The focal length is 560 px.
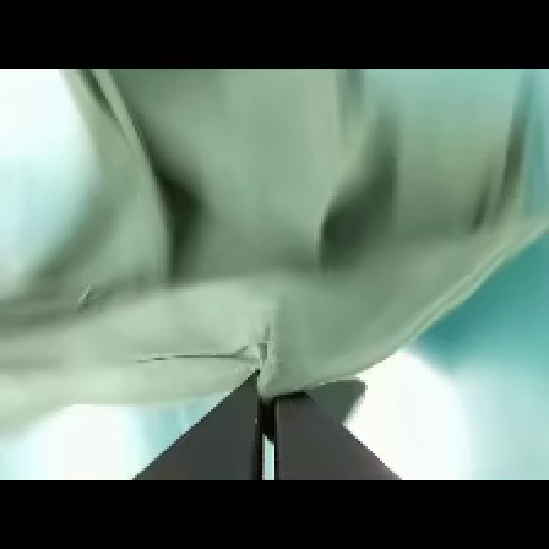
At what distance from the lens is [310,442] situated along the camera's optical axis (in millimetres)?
120

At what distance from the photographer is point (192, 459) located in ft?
0.363

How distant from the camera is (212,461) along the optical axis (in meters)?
0.110

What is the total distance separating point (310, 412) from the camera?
136mm

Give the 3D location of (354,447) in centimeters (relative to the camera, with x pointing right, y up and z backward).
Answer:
(2.4, -3.0, -11.9)

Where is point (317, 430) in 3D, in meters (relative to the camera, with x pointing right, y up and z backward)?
(0.018, -0.028, -0.126)

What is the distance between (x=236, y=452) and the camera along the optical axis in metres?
0.114

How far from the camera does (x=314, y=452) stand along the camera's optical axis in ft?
0.380

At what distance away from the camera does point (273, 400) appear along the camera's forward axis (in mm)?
146

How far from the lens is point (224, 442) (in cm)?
11.8

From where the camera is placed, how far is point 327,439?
121mm
